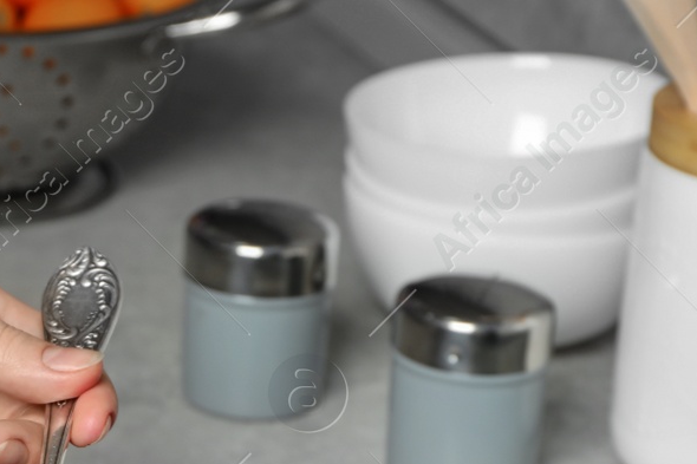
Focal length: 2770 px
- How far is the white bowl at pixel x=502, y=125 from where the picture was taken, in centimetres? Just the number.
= 120.7
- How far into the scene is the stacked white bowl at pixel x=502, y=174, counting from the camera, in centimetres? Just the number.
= 110.2
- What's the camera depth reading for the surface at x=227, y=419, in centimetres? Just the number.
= 115.3
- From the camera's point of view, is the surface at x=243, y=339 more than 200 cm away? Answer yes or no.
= no
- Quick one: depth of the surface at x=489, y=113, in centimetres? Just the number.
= 120.9
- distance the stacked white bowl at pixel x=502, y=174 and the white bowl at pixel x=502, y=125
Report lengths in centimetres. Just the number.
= 11.3
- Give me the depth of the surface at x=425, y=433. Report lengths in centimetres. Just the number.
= 107.5
